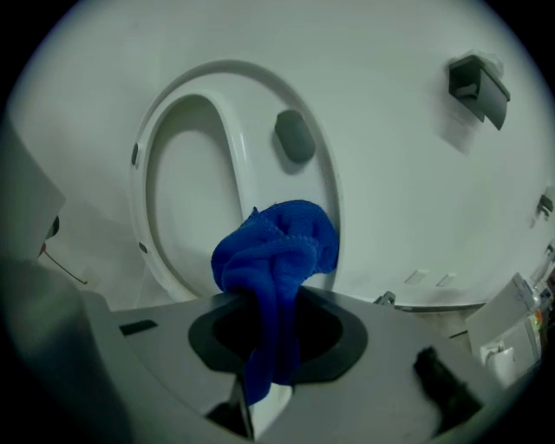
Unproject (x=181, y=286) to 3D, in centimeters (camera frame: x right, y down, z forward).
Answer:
(-22.3, 15.1, 24.1)

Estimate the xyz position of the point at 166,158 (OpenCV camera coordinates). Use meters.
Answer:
(-0.149, -0.083, 0.133)

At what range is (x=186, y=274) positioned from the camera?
0.211 meters

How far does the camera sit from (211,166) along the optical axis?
12.2 centimetres

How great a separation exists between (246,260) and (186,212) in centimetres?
12.7

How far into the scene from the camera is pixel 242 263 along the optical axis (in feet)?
0.305

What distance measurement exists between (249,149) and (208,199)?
0.242 feet

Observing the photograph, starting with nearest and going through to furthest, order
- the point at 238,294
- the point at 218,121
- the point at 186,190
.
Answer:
1. the point at 238,294
2. the point at 218,121
3. the point at 186,190

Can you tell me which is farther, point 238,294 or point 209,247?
point 209,247

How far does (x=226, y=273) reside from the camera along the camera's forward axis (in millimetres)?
90

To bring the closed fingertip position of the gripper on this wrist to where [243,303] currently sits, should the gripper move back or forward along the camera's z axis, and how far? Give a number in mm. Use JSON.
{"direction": "back", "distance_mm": 37}

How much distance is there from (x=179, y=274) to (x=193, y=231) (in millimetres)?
144

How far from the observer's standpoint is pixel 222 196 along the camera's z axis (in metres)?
0.132

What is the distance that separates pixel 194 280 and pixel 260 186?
8.75 inches

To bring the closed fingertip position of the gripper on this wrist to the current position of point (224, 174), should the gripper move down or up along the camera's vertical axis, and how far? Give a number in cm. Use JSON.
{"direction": "up", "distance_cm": 9.9}

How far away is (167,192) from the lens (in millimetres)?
153

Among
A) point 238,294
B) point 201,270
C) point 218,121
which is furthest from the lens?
point 201,270

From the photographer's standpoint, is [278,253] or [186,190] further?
[186,190]

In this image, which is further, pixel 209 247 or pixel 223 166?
pixel 209 247

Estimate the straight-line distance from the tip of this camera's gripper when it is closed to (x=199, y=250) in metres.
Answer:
0.130

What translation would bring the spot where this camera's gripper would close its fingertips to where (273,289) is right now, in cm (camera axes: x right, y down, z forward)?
(0.3, -0.6, -2.3)

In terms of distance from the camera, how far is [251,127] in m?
0.098

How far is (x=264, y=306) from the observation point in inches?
3.13

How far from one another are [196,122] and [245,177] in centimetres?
9.2

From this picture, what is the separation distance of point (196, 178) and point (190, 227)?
72mm

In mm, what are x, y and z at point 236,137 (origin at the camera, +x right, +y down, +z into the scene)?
(-38, -74, 102)

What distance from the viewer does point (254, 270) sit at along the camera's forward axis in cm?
8.8
